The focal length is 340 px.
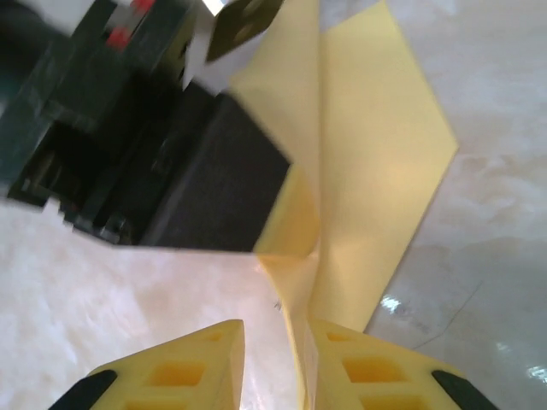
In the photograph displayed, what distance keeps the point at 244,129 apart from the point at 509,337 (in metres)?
0.12

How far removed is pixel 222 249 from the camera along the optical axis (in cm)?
10.2

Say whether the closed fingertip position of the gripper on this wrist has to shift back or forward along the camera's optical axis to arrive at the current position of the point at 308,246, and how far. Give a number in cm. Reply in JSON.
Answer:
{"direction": "forward", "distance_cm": 5.2}

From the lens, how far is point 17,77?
0.08 metres

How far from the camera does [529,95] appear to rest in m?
0.13

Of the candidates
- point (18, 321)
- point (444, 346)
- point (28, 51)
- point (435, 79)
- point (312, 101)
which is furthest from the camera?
point (18, 321)

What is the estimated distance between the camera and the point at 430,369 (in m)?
0.06

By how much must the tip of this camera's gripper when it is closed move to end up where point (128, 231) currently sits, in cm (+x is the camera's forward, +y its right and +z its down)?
(0.4, -4.3, -2.9)

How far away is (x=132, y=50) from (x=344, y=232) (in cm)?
10.9

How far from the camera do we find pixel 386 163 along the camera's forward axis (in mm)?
150

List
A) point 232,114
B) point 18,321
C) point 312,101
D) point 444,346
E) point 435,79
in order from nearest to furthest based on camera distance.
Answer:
point 232,114, point 444,346, point 435,79, point 312,101, point 18,321

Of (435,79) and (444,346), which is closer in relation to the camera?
(444,346)

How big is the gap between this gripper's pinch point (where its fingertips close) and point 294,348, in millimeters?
54

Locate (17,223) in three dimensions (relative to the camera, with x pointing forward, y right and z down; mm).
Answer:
(256, -197, 11)

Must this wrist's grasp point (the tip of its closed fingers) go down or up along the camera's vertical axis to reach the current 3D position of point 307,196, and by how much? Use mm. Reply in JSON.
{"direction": "up", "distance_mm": 40}

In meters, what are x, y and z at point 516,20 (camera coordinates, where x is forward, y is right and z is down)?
(0.144, 0.105, -0.081)

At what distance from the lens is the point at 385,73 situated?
163 mm

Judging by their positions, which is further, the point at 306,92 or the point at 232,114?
the point at 306,92

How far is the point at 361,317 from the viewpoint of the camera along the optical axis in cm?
13.7

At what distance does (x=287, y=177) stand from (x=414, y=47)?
0.10 meters

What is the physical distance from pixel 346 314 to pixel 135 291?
12.0cm

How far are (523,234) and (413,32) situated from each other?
0.350ft

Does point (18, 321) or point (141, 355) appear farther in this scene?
point (18, 321)

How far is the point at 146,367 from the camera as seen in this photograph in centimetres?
6.5

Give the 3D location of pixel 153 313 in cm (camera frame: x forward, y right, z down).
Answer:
(18.0, -6.5, 5.7)

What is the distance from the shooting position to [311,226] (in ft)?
0.47
